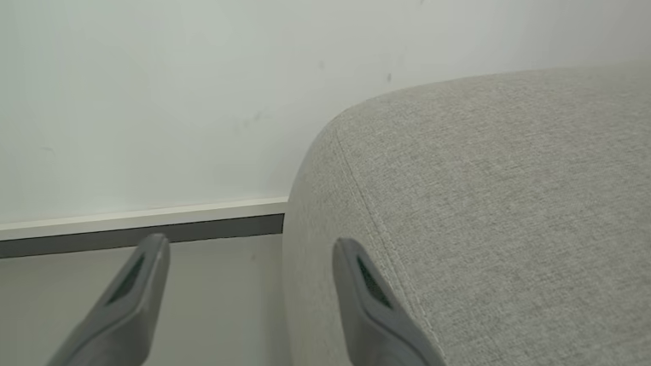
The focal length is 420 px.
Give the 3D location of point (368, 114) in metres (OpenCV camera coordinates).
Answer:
(0.030, -0.050, 0.323)

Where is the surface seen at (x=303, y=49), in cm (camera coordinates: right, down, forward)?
(-3.1, -16.8, 54.5)

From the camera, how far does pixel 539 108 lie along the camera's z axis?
0.905 feet

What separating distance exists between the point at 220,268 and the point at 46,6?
1.373ft

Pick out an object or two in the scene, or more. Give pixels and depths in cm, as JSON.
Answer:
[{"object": "skirting board", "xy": [10, 241], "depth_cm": 60.0}, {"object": "seat", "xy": [564, 266], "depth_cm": 17.6}]

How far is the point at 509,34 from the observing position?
59.2cm

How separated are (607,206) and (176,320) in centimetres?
51.0

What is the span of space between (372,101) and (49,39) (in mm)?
404

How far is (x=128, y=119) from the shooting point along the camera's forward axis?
21.34 inches

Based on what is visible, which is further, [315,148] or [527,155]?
[315,148]

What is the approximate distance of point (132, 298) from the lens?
0.079 metres

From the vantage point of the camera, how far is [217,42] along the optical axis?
51.6 centimetres

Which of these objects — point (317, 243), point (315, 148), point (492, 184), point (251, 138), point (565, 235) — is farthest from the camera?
point (251, 138)

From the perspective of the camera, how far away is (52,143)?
0.536 metres

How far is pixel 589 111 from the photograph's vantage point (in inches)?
10.50

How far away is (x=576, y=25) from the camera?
0.603 metres

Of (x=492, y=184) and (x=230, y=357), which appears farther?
(x=230, y=357)

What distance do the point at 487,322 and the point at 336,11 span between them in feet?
1.475
